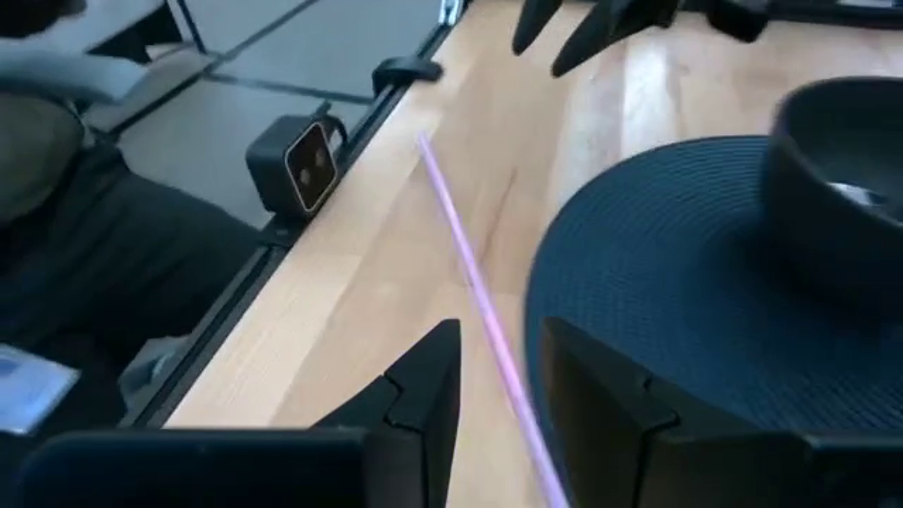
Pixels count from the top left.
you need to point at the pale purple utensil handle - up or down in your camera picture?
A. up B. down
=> B
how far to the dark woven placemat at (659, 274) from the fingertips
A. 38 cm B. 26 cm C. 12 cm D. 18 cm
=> D
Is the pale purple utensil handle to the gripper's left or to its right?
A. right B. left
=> A
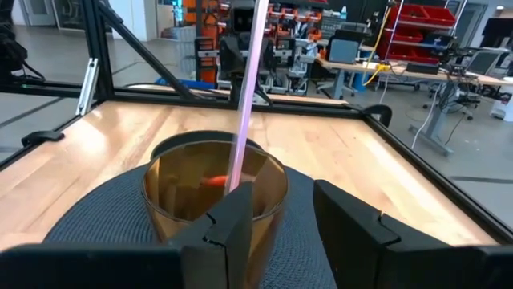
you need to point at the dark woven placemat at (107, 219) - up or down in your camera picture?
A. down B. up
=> A
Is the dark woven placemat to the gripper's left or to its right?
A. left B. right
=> A
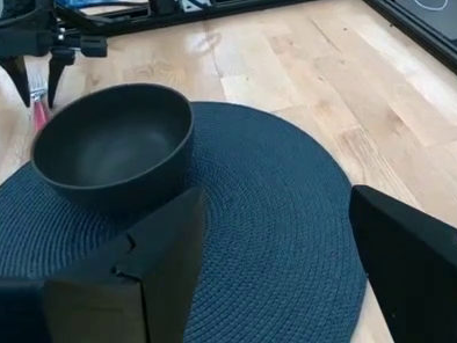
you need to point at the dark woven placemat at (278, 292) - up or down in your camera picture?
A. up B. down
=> B
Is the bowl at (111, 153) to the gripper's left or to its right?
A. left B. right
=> A
